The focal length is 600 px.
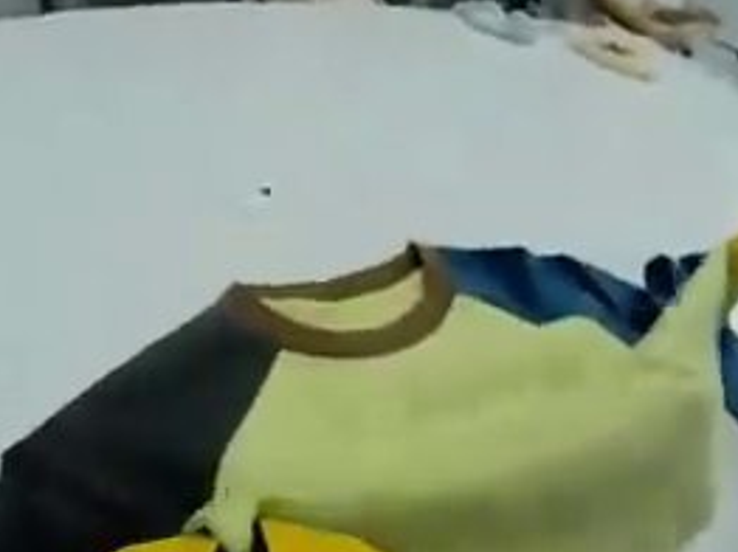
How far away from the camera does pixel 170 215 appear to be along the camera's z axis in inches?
14.38

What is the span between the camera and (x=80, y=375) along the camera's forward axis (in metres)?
0.246

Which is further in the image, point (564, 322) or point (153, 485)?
point (564, 322)

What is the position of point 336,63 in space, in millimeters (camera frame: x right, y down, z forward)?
(-33, -257, 696)

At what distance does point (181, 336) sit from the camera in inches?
10.87

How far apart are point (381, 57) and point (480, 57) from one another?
0.196 meters

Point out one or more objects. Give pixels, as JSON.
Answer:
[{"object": "garment", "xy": [480, 446]}]

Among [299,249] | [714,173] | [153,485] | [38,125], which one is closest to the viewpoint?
[153,485]

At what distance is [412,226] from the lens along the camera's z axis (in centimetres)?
41.5

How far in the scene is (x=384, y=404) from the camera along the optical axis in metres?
0.271

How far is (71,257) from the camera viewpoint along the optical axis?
1.017 ft

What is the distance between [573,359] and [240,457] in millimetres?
186

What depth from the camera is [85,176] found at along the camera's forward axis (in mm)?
383

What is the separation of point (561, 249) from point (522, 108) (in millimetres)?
328

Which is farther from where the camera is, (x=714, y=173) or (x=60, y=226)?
(x=714, y=173)

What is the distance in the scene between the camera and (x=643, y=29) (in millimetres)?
1832

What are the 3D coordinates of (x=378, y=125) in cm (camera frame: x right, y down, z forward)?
(1.2, -14.1, 55.4)

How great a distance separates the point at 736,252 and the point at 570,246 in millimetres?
162
